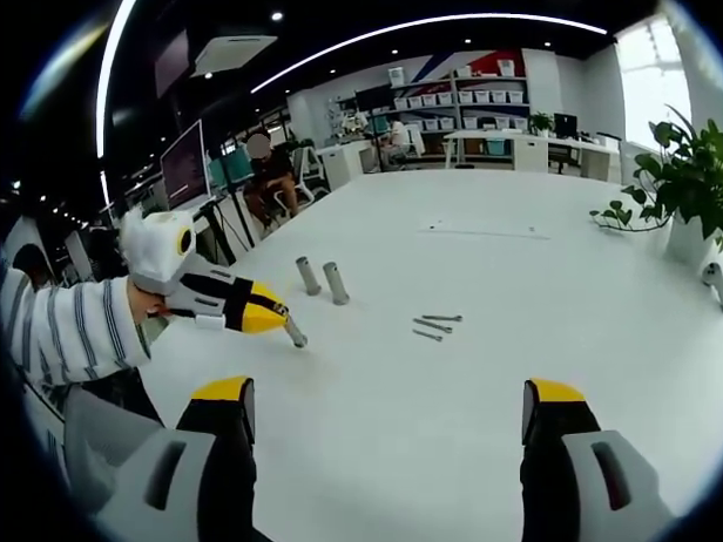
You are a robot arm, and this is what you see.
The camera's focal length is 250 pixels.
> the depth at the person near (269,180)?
208.9cm
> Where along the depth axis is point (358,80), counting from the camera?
428.1cm
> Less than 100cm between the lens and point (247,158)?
No
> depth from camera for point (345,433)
20.6cm
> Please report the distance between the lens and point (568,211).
46.0cm
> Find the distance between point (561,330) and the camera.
22.7cm
